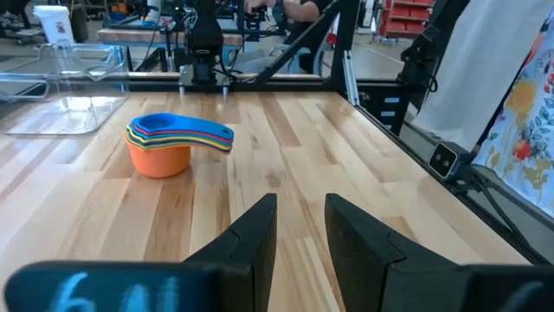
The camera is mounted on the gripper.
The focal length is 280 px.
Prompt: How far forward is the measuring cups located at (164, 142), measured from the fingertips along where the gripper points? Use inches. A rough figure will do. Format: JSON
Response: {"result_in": 10}

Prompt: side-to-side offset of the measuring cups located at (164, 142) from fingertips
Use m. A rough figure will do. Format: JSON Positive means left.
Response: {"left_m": 0.16}

